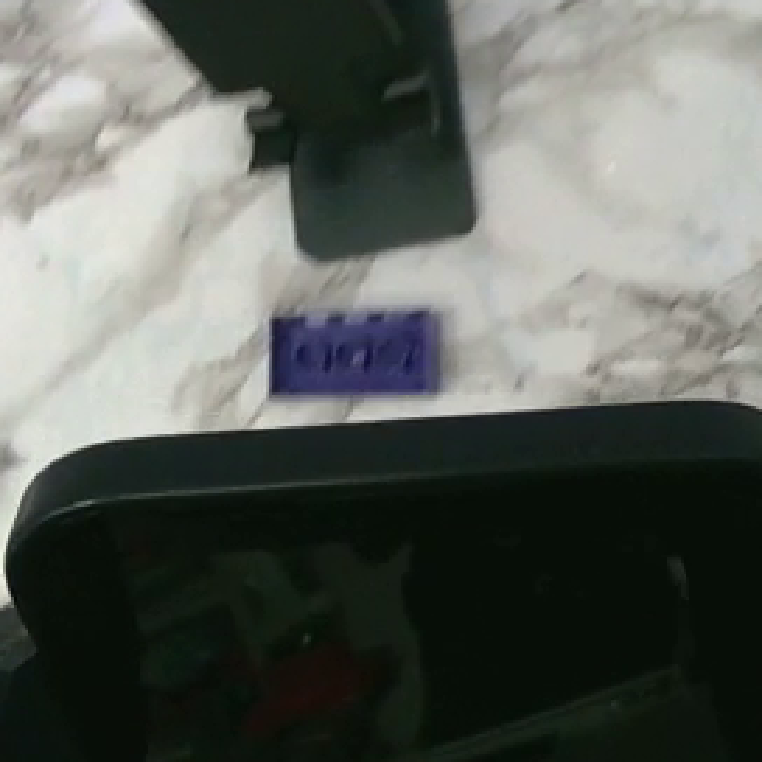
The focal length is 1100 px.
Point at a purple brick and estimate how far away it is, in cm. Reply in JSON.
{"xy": [329, 351], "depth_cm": 41.0}
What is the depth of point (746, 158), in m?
0.38
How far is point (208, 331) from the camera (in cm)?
43.4
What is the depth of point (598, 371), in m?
0.39
